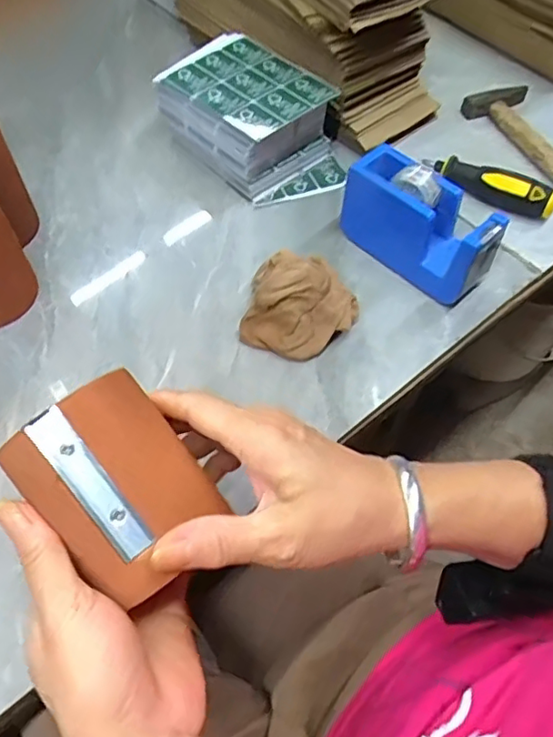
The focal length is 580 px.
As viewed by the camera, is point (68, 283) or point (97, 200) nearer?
point (68, 283)

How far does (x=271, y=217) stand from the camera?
1.806 ft

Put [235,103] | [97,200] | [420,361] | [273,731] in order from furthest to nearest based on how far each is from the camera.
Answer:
[97,200], [235,103], [420,361], [273,731]

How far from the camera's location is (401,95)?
593mm

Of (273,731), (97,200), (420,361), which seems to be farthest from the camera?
(97,200)

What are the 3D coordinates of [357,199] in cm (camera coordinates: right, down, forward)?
(6.9, -14.3, 49.5)

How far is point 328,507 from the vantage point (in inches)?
10.96

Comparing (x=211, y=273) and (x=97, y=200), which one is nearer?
(x=211, y=273)

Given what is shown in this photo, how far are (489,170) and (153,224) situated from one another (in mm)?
316

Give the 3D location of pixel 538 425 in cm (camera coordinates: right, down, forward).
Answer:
(56.1, 12.2, 124.9)

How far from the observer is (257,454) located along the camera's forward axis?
0.285 meters

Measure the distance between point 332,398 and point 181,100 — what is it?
31.6cm

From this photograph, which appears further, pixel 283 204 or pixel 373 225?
pixel 283 204

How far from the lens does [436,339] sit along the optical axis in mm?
480

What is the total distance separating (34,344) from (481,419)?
0.985m

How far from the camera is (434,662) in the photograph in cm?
35.3

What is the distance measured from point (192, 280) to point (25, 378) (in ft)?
0.517

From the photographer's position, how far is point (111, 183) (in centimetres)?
58.5

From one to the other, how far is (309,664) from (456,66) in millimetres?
631

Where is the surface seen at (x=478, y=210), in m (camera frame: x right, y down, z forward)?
(0.192, -0.150, 0.555)

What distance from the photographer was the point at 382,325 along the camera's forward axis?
48.9 centimetres

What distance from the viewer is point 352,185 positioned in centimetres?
49.0

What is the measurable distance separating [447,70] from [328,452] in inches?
21.50
